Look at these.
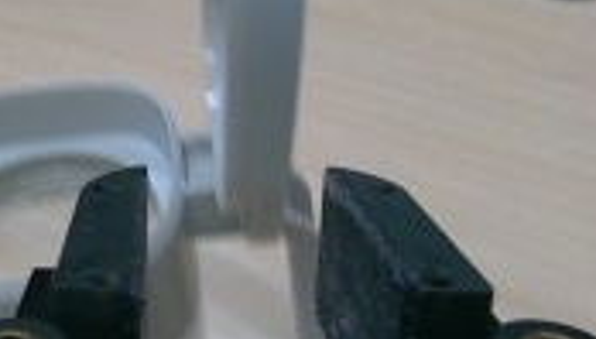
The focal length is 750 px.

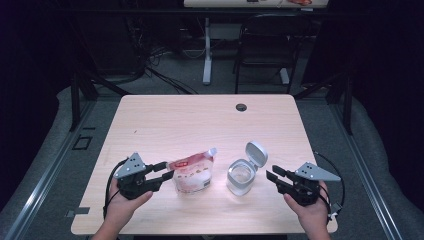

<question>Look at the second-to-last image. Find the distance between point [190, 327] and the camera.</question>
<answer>Maybe 18.2 cm.</answer>
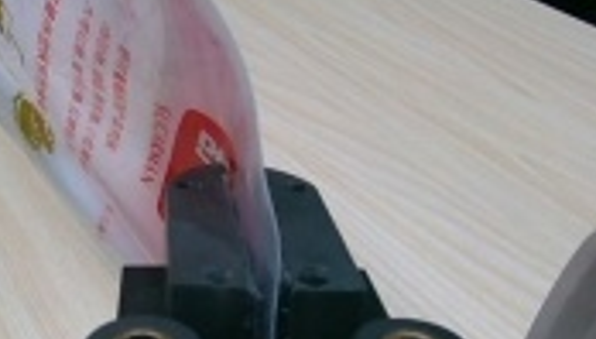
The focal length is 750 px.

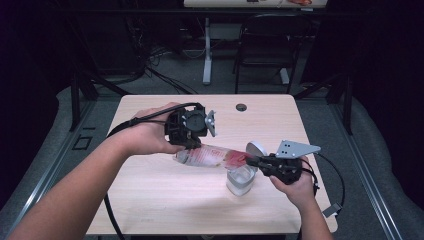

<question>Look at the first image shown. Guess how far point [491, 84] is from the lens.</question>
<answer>Somewhere near 37.9 cm.</answer>
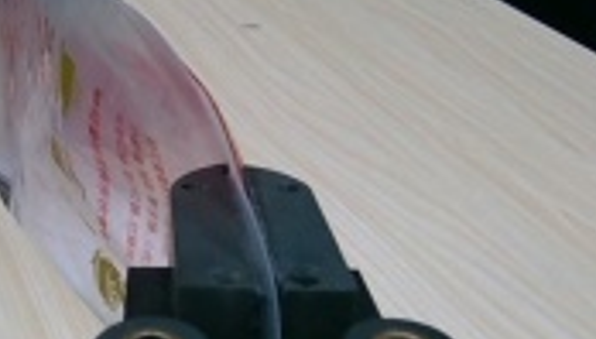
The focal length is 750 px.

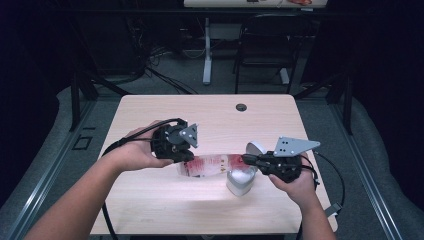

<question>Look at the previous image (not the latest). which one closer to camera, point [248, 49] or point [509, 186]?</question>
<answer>Point [509, 186], I think.</answer>
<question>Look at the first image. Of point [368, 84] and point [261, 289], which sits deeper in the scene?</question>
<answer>Point [368, 84].</answer>
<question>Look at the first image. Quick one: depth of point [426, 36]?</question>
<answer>41.4 cm from the camera.</answer>
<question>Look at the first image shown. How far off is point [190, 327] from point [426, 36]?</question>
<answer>It comes to 27.3 cm.</answer>
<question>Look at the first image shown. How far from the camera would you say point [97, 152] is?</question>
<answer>20.0 cm or so.</answer>
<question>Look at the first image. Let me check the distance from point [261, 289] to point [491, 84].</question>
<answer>16.9 cm</answer>
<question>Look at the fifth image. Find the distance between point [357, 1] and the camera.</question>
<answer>64.8 cm.</answer>
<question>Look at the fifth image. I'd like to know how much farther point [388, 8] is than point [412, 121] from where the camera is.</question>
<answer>I'd say 13.0 cm.</answer>
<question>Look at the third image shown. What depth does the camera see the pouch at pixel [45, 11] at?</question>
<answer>Approximately 13.3 cm.</answer>
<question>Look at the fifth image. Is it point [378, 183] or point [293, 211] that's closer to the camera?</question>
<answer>Looks like point [293, 211].</answer>
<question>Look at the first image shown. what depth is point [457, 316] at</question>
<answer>Around 7.7 cm.</answer>
